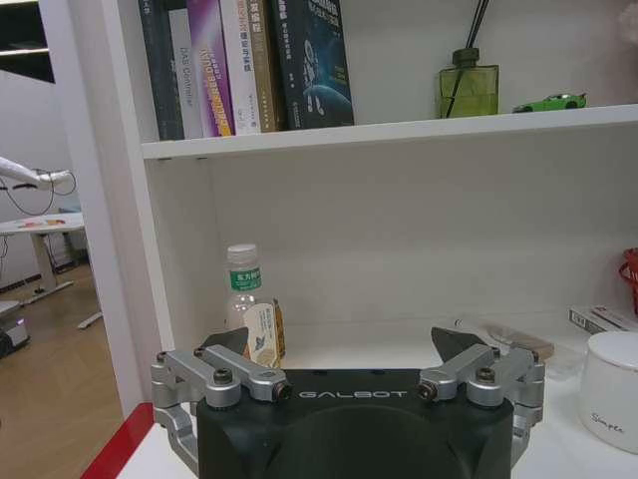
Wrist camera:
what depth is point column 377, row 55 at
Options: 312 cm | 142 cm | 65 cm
65 cm
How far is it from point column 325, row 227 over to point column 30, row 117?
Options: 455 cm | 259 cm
455 cm
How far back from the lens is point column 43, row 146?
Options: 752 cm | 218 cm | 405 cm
405 cm
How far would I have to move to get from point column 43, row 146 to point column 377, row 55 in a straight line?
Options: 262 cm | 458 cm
458 cm
